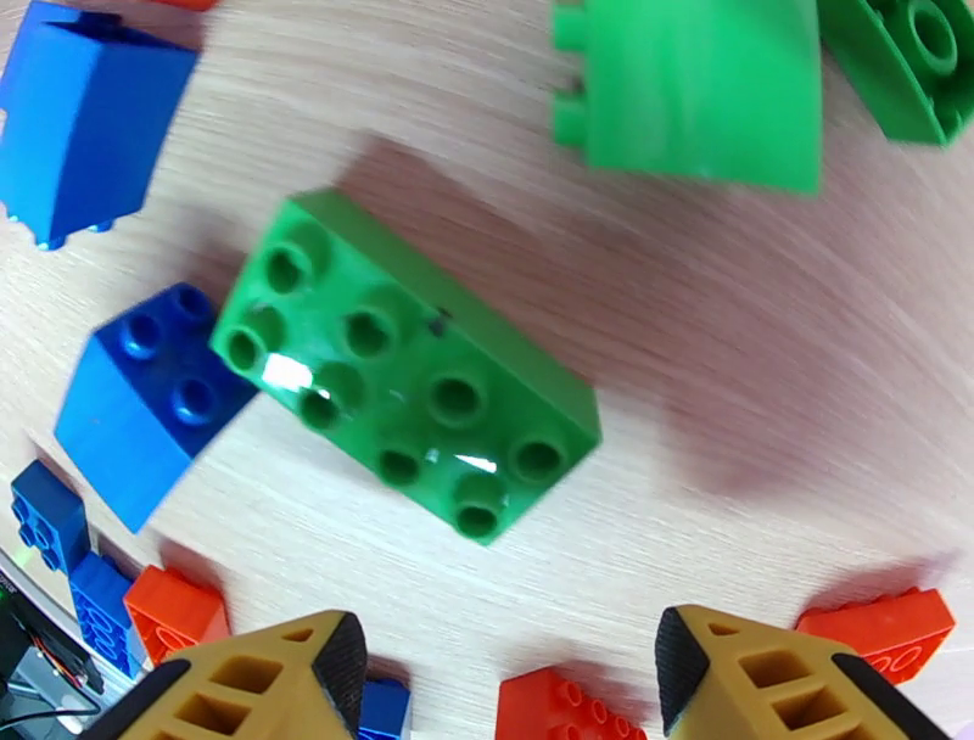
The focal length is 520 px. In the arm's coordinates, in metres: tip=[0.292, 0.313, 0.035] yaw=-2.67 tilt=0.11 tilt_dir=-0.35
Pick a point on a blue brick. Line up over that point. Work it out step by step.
Blue brick: at (146, 401)
Where the gripper would land: (522, 545)
Offset right in the picture ~ -0.064 m
Offset up in the picture ~ 0.049 m
Picture right, in the arm's axes = (cos(yaw), sin(yaw)) = (cos(-2.67), sin(-2.67)) = (-0.891, -0.454)
Picture up, in the arm's axes = (-sin(yaw), cos(yaw)) = (0.454, -0.891)
Move = offset right * picture right + offset up * picture up = -0.064 * (-0.891, -0.454) + 0.049 * (0.454, -0.891) = (0.079, -0.015) m
Target = tip + move = (0.292, 0.313) + (0.079, -0.015) = (0.371, 0.298) m
Length of the move = sqrt(0.079**2 + (-0.015)**2) = 0.080 m
Lined up before the move (within 0.02 m)? 0.080 >= 0.02, so no
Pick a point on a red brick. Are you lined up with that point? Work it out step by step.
Red brick: at (895, 626)
Where the gripper would land: (522, 545)
Offset right in the picture ~ 0.116 m
Offset up in the picture ~ -0.031 m
Picture right, in the arm's axes = (cos(yaw), sin(yaw)) = (cos(-2.67), sin(-2.67)) = (-0.891, -0.454)
Picture up, in the arm's axes = (-sin(yaw), cos(yaw)) = (0.454, -0.891)
Move = offset right * picture right + offset up * picture up = 0.116 * (-0.891, -0.454) + (-0.031) * (0.454, -0.891) = (-0.117, -0.025) m
Target = tip + move = (0.292, 0.313) + (-0.117, -0.025) = (0.175, 0.288) m
Length of the move = sqrt((-0.117)**2 + (-0.025)**2) = 0.120 m
Lined up (within 0.02 m)? 0.120 >= 0.02, so no
